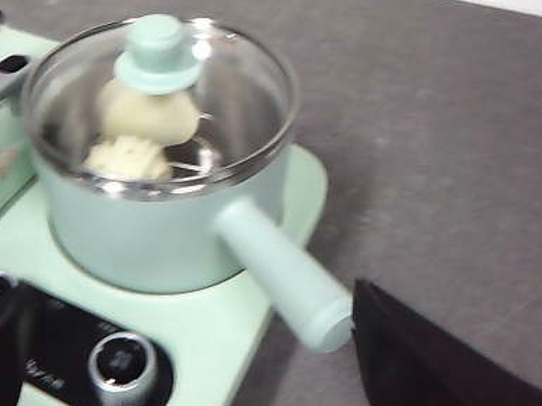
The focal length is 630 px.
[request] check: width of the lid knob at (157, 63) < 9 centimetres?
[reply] yes
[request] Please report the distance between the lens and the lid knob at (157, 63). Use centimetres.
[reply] I'd say 33.3 centimetres.
